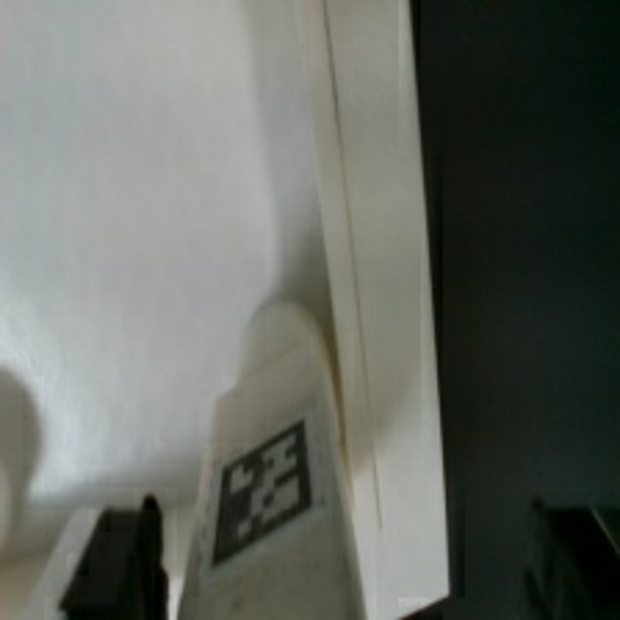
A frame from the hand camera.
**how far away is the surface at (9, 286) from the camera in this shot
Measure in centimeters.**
approx. 14.1 centimeters

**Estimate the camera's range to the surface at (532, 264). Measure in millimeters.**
approx. 154 millimeters

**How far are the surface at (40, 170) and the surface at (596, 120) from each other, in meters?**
approx. 0.179 meters

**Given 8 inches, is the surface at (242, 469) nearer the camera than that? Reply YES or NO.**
YES

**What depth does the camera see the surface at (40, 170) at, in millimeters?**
approx. 135 millimeters

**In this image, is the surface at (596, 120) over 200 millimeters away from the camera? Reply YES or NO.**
NO

